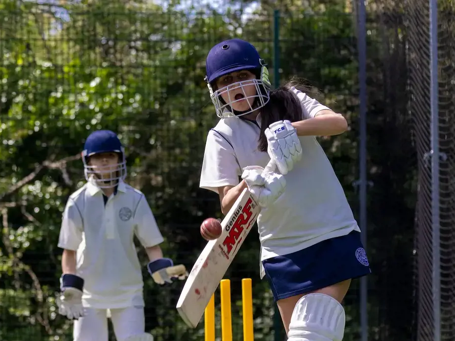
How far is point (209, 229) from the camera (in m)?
6.934
